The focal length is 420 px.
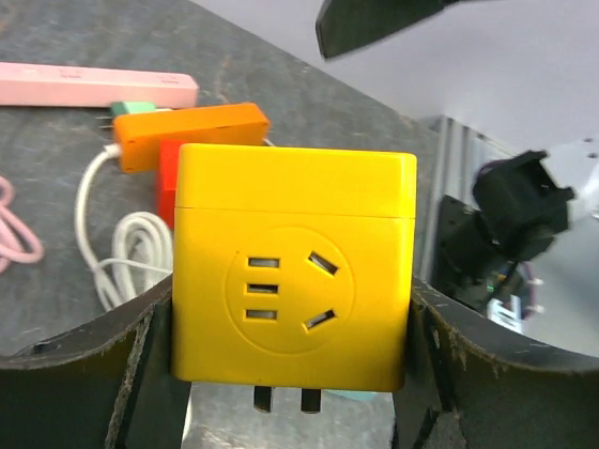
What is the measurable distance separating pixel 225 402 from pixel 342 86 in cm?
49.6

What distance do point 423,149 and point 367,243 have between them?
0.565m

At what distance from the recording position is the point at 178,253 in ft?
0.334

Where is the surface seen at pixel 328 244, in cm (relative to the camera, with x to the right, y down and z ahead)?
(0.7, 0.5, 10.0)

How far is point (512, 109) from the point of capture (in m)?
0.674

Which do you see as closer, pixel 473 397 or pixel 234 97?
pixel 473 397

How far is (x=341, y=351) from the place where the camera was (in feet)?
0.333

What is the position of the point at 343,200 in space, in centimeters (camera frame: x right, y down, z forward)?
(1.1, -0.6, 10.0)

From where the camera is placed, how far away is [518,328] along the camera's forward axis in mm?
474

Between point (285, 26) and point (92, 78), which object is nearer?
point (92, 78)

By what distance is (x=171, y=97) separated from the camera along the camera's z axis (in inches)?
17.95

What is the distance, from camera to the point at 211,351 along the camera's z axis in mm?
102

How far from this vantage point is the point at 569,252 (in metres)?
0.597

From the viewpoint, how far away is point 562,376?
47mm

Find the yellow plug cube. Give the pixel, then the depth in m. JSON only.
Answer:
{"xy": [292, 269], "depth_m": 0.100}

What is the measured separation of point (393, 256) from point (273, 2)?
660mm

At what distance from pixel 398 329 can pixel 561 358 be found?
0.135 ft

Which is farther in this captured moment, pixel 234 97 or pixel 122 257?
pixel 234 97
